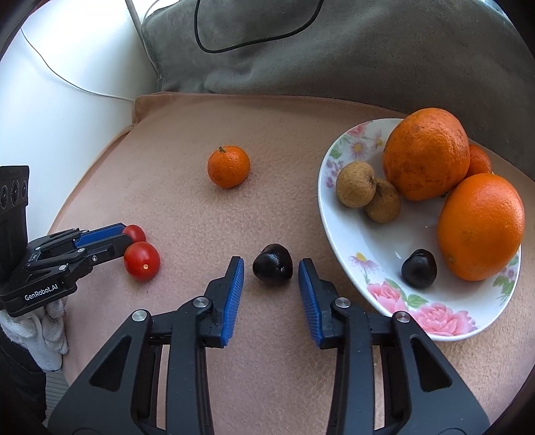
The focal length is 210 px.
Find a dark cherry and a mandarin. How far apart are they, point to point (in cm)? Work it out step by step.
Dark cherry: pixel (272, 264), depth ≈ 11.3 cm
Mandarin: pixel (229, 166), depth ≈ 15.9 cm
Offset in the image plane ≈ 7.4 cm
Depth offset = 15.9 − 11.3 = 4.6 cm
Total distance = √(offset in the image plane² + depth offset²) = √(7.4² + 4.6²) = 8.7 cm
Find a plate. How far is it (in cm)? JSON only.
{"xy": [337, 214], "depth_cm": 11.3}
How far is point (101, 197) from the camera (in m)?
0.217
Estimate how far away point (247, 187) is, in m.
0.173
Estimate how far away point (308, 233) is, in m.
0.139
